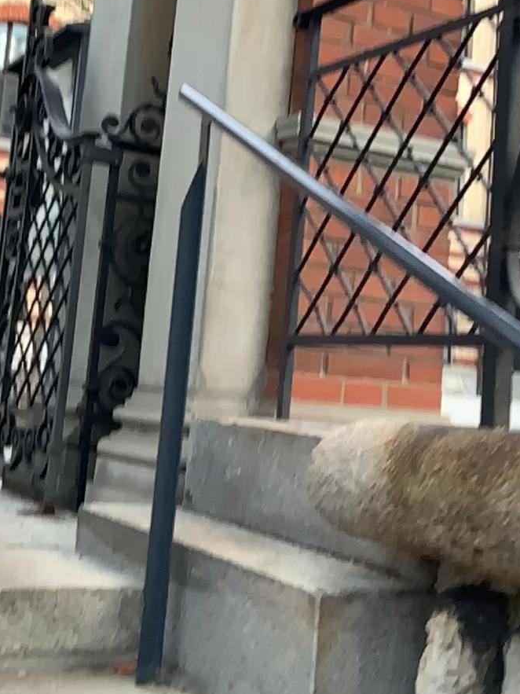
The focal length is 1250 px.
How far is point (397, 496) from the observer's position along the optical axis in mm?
1913

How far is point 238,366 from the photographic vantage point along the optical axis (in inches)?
129

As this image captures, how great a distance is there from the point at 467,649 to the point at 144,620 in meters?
0.84

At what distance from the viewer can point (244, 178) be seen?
319 cm

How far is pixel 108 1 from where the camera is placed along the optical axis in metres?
4.08

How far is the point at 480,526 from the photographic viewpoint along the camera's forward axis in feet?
5.62

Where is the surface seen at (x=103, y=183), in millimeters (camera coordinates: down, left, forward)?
(-499, 483, 3827)

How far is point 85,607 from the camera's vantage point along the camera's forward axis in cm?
259

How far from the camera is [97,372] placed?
3775 mm

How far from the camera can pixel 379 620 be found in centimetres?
208

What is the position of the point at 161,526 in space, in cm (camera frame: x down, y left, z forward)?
(36, 20, 267)

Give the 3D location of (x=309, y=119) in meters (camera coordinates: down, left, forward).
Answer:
(-0.58, -0.13, 3.15)

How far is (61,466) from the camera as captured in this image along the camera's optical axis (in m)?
3.66
